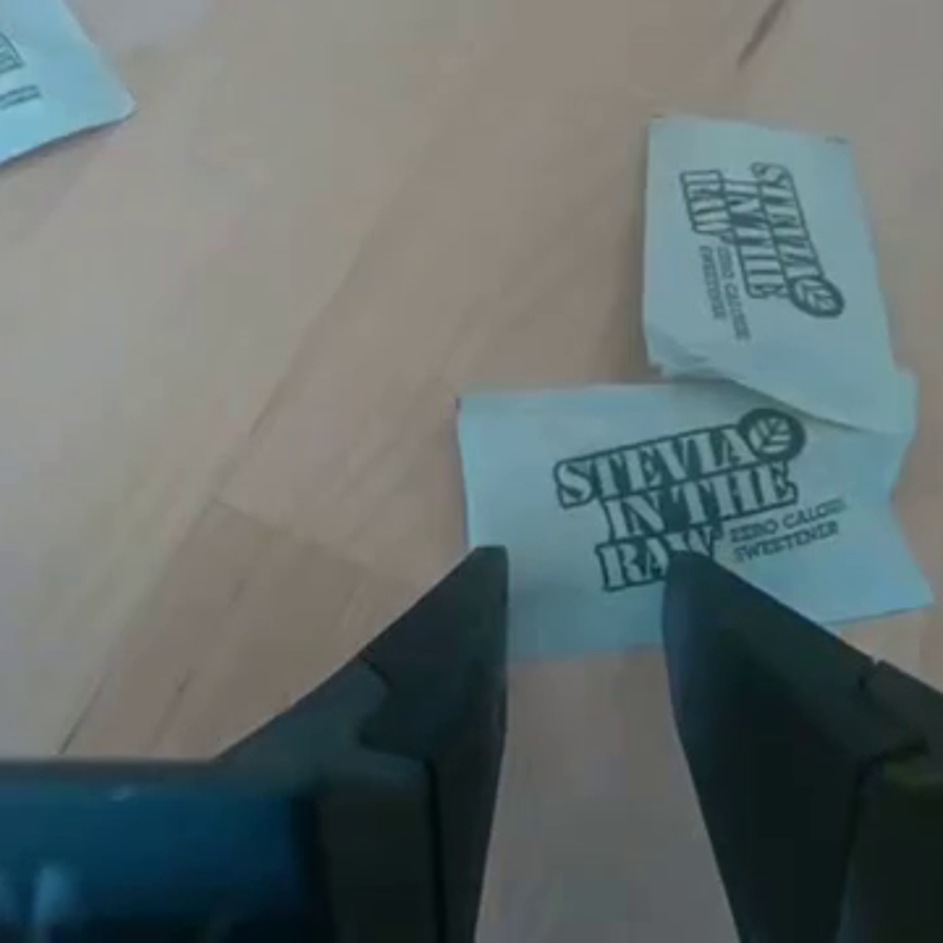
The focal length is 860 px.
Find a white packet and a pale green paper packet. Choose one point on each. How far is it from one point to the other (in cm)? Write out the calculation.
White packet: at (766, 299), depth ≈ 12.2 cm
Pale green paper packet: at (624, 475), depth ≈ 11.2 cm
Gap in the image plane ≈ 3.3 cm
Depth gap = 12.2 - 11.2 = 1.0 cm
Distance = √(gap in the image plane² + depth gap²) = √(3.3² + 1.0²) = 3.4 cm
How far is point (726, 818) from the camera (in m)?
0.085
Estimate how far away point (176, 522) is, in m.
0.110
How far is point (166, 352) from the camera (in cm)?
11.9
